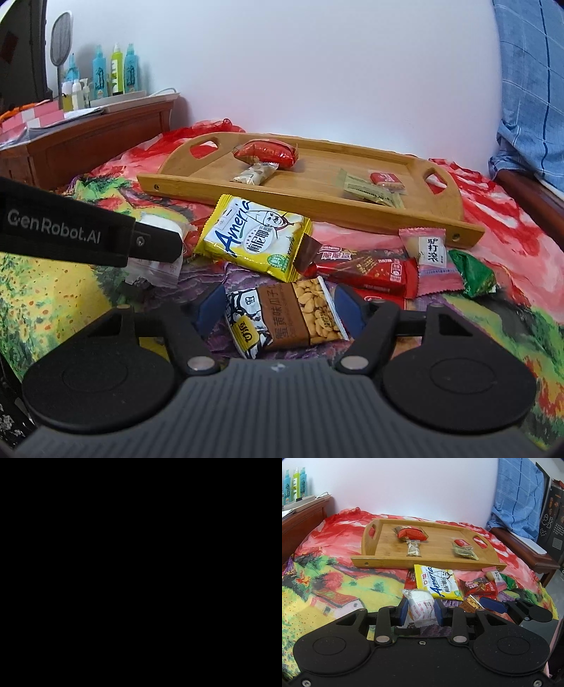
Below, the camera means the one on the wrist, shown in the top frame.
Question: How long would a straight line from the wooden tray near (317, 208) to the red wafer bar near (360, 269) be? Roughly is fine.
Answer: 78 mm

Question: depth of the pink candy near (430, 256)
Roughly is fine.
Answer: 178 mm

Question: Give the depth of the wooden tray near (317, 208) relative to the camera. Roughly is fine.
Answer: 236 mm

Question: what is the distance from camera to the green wrapper near (473, 271) minus the distance to the brown peanut packet near (286, 317)
Roughly is fine.
Answer: 22 mm

Question: Which of the two, the yellow packet near (254, 239) or the surface at (229, 69), is further from the camera?
Answer: the surface at (229, 69)

